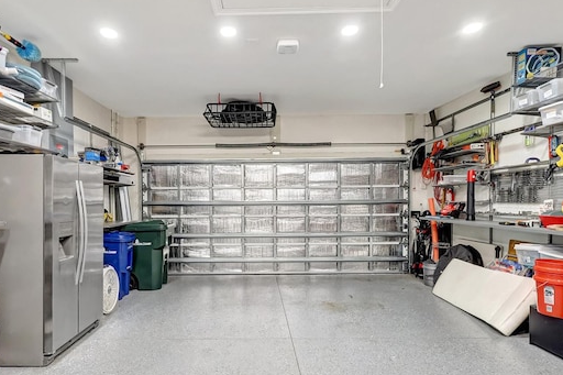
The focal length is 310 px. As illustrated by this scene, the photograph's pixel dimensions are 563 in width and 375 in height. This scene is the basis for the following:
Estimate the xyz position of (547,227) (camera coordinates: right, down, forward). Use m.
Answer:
(2.46, 0.38, 3.05)

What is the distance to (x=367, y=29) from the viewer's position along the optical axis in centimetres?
293

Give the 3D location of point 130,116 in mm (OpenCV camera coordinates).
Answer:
(-2817, -1315, 5521)

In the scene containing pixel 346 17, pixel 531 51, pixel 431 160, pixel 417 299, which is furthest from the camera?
pixel 431 160

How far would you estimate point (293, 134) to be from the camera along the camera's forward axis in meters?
5.82

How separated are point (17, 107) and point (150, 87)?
198 centimetres

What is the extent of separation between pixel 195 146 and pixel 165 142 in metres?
0.57

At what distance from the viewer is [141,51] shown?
10.3 feet

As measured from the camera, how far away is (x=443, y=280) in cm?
444

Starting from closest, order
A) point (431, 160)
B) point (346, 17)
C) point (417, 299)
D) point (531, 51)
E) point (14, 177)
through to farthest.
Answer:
point (14, 177), point (346, 17), point (531, 51), point (417, 299), point (431, 160)

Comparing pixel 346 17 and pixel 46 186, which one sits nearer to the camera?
pixel 46 186

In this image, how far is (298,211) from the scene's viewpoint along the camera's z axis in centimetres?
575

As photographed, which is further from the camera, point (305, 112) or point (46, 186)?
point (305, 112)

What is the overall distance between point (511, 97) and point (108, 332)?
4970 mm

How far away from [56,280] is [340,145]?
15.8ft

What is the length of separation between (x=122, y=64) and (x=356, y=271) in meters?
4.96

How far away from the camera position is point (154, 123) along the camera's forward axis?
18.7 feet

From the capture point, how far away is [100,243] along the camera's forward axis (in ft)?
10.2

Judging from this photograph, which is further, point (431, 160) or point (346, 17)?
point (431, 160)

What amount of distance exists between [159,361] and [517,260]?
4098mm

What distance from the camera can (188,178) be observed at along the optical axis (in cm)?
561

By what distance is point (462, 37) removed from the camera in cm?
317

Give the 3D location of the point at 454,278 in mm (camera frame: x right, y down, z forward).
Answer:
(2324, 1249, 4294)
